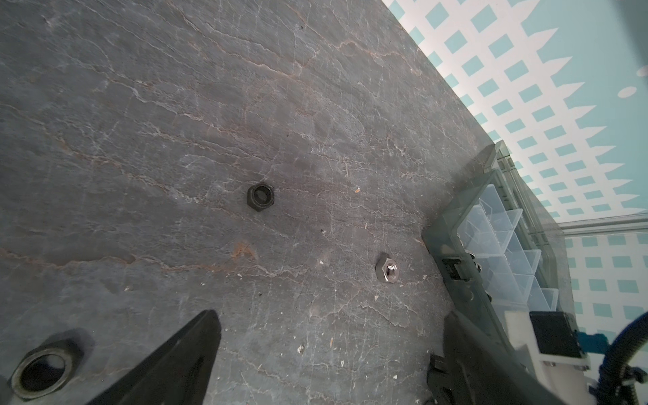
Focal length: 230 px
Relative to the black nut at pixel 260,193, is the gripper positioned on the left or the right in this image? Answer in JSON.
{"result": "right"}
To get to the black nut at pixel 260,193 in this view, which way must the small silver nut at pixel 385,267 slide, left or right? Answer in JSON.
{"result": "left"}
Should the small silver nut at pixel 385,267 go down or up in the frame in order to reach the black nut at pixel 260,193? Answer in JSON.
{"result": "up"}
